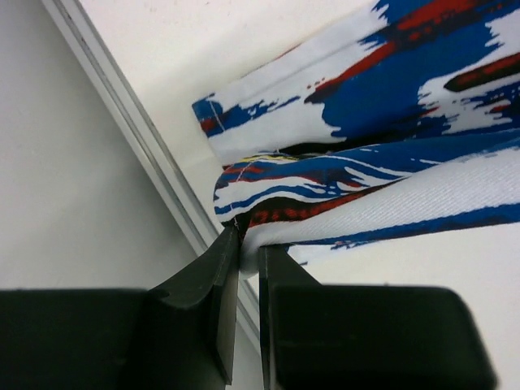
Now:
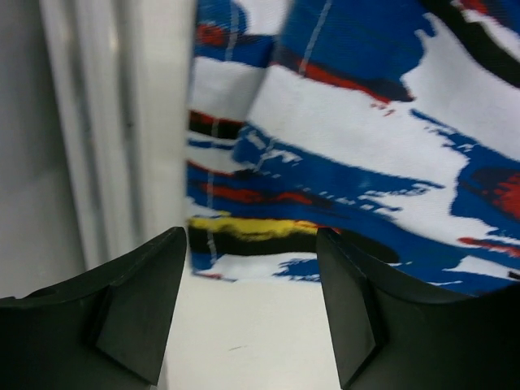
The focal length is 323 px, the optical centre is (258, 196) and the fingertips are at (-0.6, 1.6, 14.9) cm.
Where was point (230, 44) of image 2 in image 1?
[219, 122]
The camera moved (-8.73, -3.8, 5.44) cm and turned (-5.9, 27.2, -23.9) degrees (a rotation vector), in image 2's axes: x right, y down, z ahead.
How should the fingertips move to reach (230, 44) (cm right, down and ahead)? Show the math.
Match in image 1: (219, 122)
Lens distortion: small
Without the rotation = (219, 122) rotated by (5.9, -27.2, 23.9) degrees = (93, 23)
Parallax in x = 93 - 230 = -137 px
Pixels from centre = 93 - 258 = -165 px
Depth = (focal length * move right - pixels from centre * move ahead) / parallax = (323 * (-8.73) - (-165) * 5.44) / (-137) = (-2819.79 - (-897.6)) / (-137) = -1922.19 / (-137) = 14.0 cm
Right of the camera = (x - centre x) * depth / focal length = (230 - 258) * 14.0 / 323 = -1.2 cm
Down from the camera = (y - centre y) * depth / focal length = (44 - 196) * 14.0 / 323 = -6.6 cm
From the fingertips = (right, down, depth) - fingertips = (-1.2, -6.6, 14.0) - (-0.6, 1.6, 14.9) = (-0.6, -8.2, -0.9) cm
Would closing now pinch that exact spot? no
